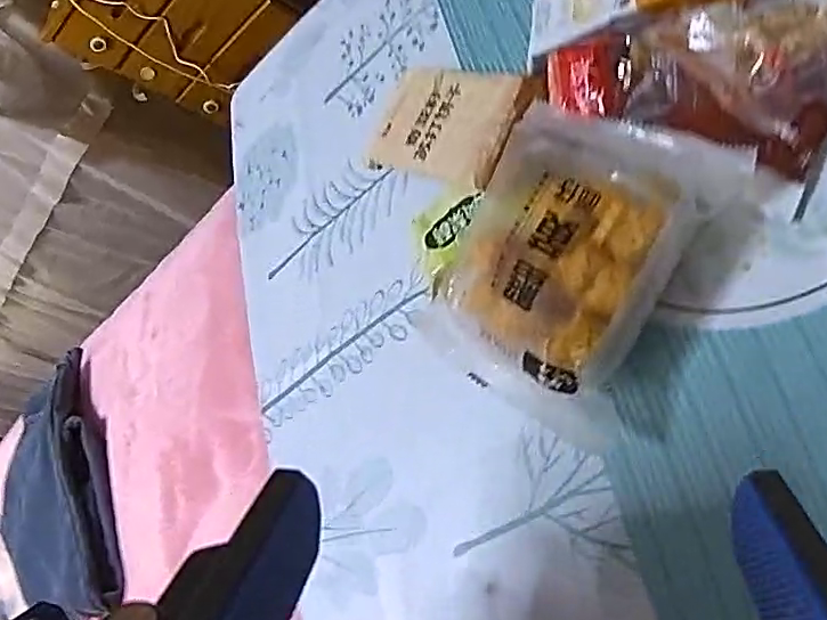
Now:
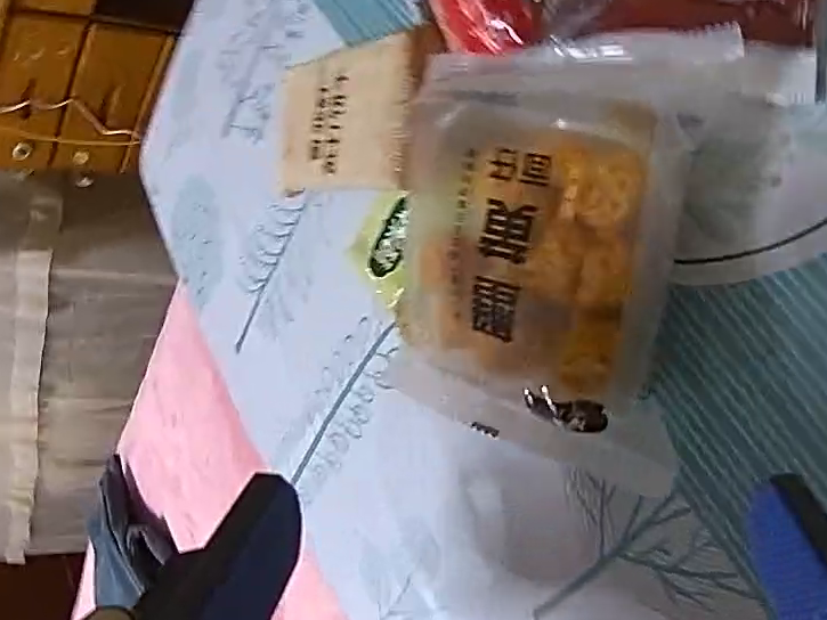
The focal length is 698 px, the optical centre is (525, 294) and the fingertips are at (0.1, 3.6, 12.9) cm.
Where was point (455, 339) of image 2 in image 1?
[483, 302]
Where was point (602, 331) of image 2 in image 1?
[595, 326]
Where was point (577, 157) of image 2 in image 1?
[619, 201]
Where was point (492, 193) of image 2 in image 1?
[551, 206]
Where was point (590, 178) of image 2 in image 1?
[622, 217]
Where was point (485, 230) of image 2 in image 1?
[536, 230]
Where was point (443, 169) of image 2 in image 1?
[517, 181]
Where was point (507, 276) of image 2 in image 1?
[542, 265]
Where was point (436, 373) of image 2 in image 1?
[454, 327]
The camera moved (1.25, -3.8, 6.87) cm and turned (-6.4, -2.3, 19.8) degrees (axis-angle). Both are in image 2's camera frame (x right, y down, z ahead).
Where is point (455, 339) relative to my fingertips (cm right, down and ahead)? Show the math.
Match in image 1: (483, 302)
Lens distortion: small
Without the rotation = (483, 302) rotated by (6.4, 2.3, -19.8) degrees = (502, 234)
Disparity in y = 234 - 339 = -105 px
Pixels from centre = 234 - 294 = -60 px
Depth = (focal length × move down - pixels from centre × move ahead) / disparity = (698 × (-3.8) - (-60) × 6.87) / (-105) = (-2652.4 - (-412.2)) / (-105) = -2240.2 / (-105) = 21.3 cm
Right of the camera = (x - centre x) × depth / focal length = (455 - 525) × 21.3 / 698 = -2.1 cm
Down from the camera = (y - centre y) × depth / focal length = (339 - 294) × 21.3 / 698 = 1.4 cm
Offset = (right, down, depth) - fingertips = (-2.1, 1.4, 21.3) - (0.1, 3.6, 12.9) = (-2.2, -2.2, 8.4) cm
Between the fingers? no
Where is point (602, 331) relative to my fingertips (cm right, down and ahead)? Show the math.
Match in image 1: (595, 326)
Lens distortion: small
Without the rotation = (595, 326) rotated by (6.4, 2.3, -19.8) degrees = (617, 219)
Disparity in y = 219 - 331 = -112 px
Pixels from centre = 219 - 294 = -75 px
Depth = (focal length × move down - pixels from centre × move ahead) / disparity = (698 × (-3.8) - (-75) × 6.87) / (-112) = (-2652.4 - (-515.25)) / (-112) = -2137.15 / (-112) = 19.1 cm
Right of the camera = (x - centre x) × depth / focal length = (602 - 525) × 19.1 / 698 = 2.1 cm
Down from the camera = (y - centre y) × depth / focal length = (331 - 294) × 19.1 / 698 = 1.0 cm
Offset = (right, down, depth) - fingertips = (2.1, 1.0, 19.1) - (0.1, 3.6, 12.9) = (2.0, -2.6, 6.2) cm
Between the fingers? no
